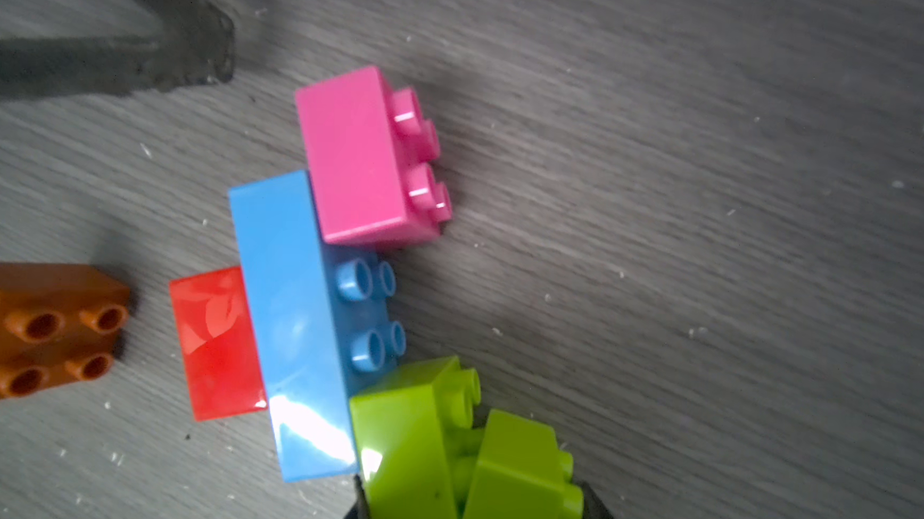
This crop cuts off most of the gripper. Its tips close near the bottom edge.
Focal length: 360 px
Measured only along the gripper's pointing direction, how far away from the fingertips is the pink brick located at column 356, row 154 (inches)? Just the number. 0.7
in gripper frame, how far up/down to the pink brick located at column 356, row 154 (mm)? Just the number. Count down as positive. -79
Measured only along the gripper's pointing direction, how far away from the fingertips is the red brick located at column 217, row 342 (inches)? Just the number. 0.8
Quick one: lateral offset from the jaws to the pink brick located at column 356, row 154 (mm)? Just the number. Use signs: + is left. 29
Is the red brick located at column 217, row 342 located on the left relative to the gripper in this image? Yes
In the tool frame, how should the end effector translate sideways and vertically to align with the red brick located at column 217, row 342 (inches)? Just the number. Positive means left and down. [3.0, -1.3]
